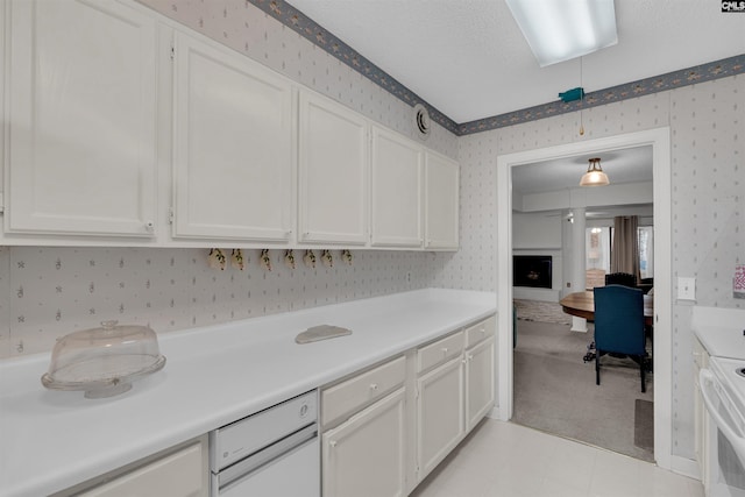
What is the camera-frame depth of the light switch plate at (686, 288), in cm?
213.3
